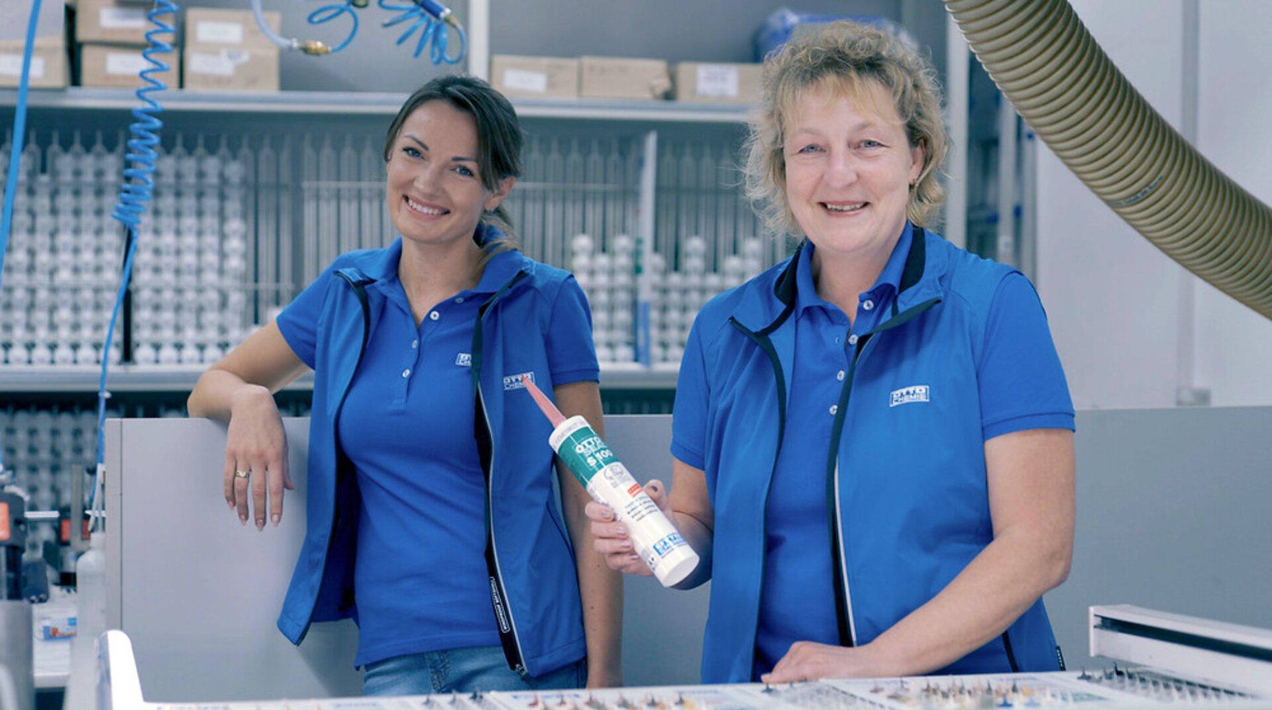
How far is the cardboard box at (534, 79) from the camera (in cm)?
316.2
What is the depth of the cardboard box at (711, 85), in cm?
323.4
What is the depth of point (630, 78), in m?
3.188
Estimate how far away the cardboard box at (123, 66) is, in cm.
294.9
